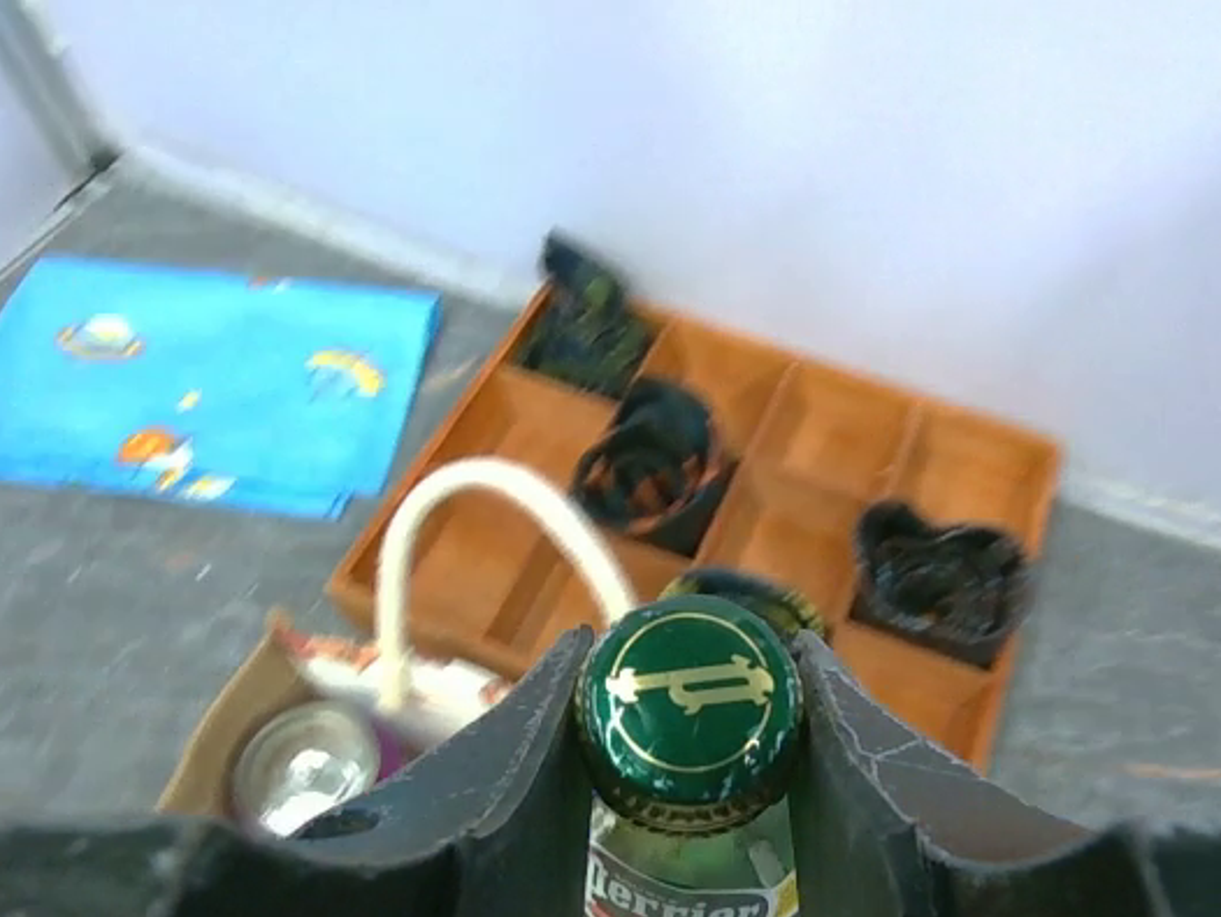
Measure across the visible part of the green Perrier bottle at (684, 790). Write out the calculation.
True size ≈ 2.3 cm
Opposite edges: (597, 794), (785, 786)
Size in the image = sqrt((785 - 597)^2 + (794 - 786)^2) = 188 px
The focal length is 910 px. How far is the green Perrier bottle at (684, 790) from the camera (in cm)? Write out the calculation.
Distance from the camera = focal length * true size / size in the image = 910 * 2.3 / 188 = 11.1 cm
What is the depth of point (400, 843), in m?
0.068
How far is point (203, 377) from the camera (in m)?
0.583
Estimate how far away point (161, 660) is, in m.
0.493
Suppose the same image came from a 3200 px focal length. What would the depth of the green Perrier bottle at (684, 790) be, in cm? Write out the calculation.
Distance from the camera = focal length * true size / size in the image = 3200 * 2.3 / 188 = 39.1 cm
